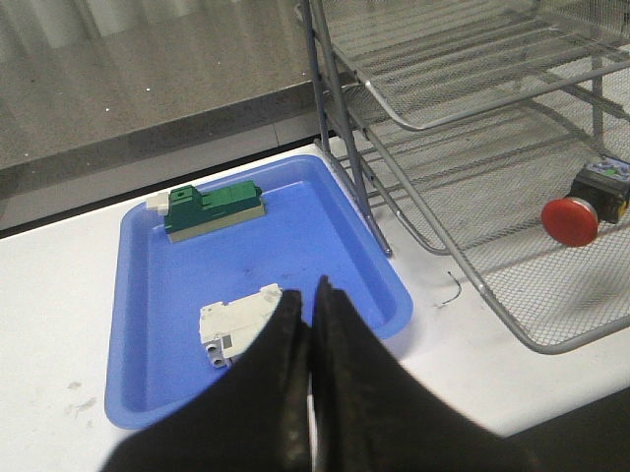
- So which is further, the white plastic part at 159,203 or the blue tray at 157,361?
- the white plastic part
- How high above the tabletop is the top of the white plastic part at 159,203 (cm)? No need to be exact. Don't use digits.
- five centimetres
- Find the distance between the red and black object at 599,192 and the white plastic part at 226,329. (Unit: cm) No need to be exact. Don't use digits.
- thirty centimetres
